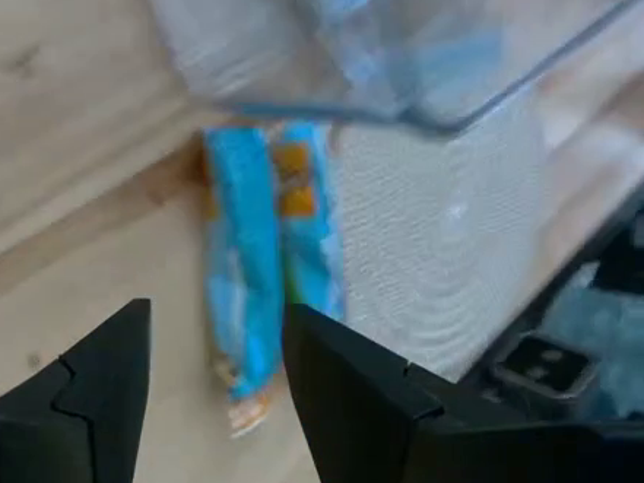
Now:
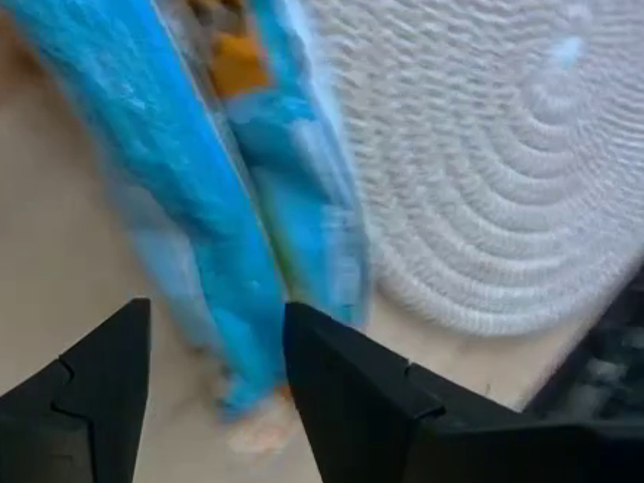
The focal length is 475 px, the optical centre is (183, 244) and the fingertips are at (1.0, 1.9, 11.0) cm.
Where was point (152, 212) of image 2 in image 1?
[232, 269]
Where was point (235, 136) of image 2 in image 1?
[283, 236]
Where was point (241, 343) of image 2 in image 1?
[255, 355]
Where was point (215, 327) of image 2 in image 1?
[241, 343]
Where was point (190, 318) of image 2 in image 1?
[226, 336]
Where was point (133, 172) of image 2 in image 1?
[235, 246]
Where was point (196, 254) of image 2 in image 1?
[248, 297]
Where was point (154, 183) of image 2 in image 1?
[243, 253]
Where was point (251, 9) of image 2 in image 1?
[311, 178]
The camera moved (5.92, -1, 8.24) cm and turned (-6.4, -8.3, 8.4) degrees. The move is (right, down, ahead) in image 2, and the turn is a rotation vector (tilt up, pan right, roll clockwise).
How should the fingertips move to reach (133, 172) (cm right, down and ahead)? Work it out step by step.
Same point in image 1: (235, 246)
Lens distortion: small
Without the rotation = (235, 246) rotated by (6.4, 8.3, -8.4) degrees = (302, 179)
Disparity in x = 302 - 133 = 169 px
Pixels from centre = 302 - 183 = 119 px
Depth = (focal length * move right - pixels from centre * move ahead) / disparity = (475 * 5.92 - 119 * 8.24) / 169 = (2812 - 980.56) / 169 = 1831.44 / 169 = 10.8 cm
Right of the camera = (x - centre x) * depth / focal length = (133 - 183) * 10.8 / 475 = -1.1 cm
Down from the camera = (y - centre y) * depth / focal length = (172 - 244) * 10.8 / 475 = -1.6 cm
Offset = (right, down, depth) - fingertips = (-1.1, -1.6, 10.8) - (1.0, 1.9, 11.0) = (-2.1, -3.5, -0.2) cm
Between the fingers? no
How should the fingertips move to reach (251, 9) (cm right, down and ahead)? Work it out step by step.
Same point in image 1: (311, 178)
Lens distortion: small
Without the rotation = (311, 178) rotated by (6.4, 8.3, -8.4) degrees = (376, 93)
Disparity in x = 376 - 251 = 125 px
Pixels from centre = 376 - 183 = 193 px
Depth = (focal length * move right - pixels from centre * move ahead) / disparity = (475 * 5.92 - 193 * 8.24) / 125 = (2812 - 1590.32) / 125 = 1221.68 / 125 = 9.8 cm
Right of the camera = (x - centre x) * depth / focal length = (251 - 183) * 9.8 / 475 = 1.4 cm
Down from the camera = (y - centre y) * depth / focal length = (9 - 244) * 9.8 / 475 = -4.8 cm
Offset = (right, down, depth) - fingertips = (1.4, -4.8, 9.8) - (1.0, 1.9, 11.0) = (0.4, -6.7, -1.2) cm
Between the fingers? no
